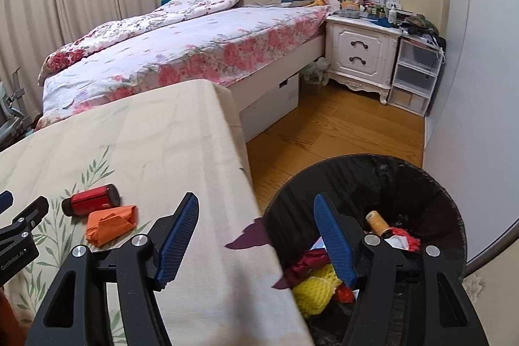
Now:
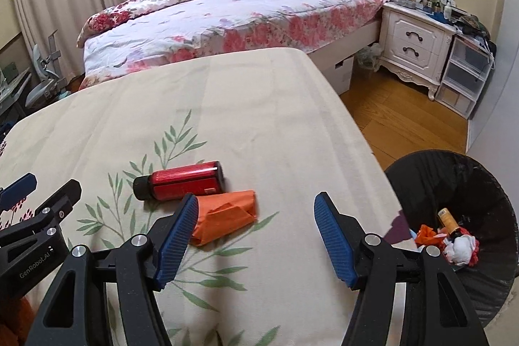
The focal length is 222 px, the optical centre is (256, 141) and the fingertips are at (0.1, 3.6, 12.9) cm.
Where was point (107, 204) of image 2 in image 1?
[49, 221]
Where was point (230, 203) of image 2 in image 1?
[114, 213]
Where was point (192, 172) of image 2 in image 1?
[94, 193]
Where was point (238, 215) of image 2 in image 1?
[120, 222]
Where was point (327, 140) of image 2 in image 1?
[200, 161]
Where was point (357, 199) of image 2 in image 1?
[213, 209]
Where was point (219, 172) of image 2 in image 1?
[112, 192]
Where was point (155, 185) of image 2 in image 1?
[72, 204]
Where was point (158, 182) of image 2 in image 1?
[74, 201]
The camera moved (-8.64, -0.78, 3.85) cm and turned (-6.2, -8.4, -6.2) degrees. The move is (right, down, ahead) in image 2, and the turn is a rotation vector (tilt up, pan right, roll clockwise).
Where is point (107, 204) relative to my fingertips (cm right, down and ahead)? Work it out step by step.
Same point in image 1: (49, 221)
Lens distortion: too large to triangulate
Estimated depth ≈ 16.0 cm
Right of the camera ≈ -13.3 cm
Down from the camera ≈ 5.6 cm
Offset = (right, down, depth) - fingertips = (-13.3, 5.6, 16.0) - (0.1, 3.6, 12.9) = (-13.4, 2.0, 3.1) cm
Between the fingers? no
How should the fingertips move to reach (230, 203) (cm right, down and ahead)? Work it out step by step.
Same point in image 1: (114, 213)
Lens distortion: too large to triangulate
Estimated depth ≈ 13.8 cm
Right of the camera ≈ -1.7 cm
Down from the camera ≈ 4.0 cm
Offset = (right, down, depth) - fingertips = (-1.7, 4.0, 13.8) - (0.1, 3.6, 12.9) = (-1.8, 0.4, 0.9) cm
Between the fingers? maybe
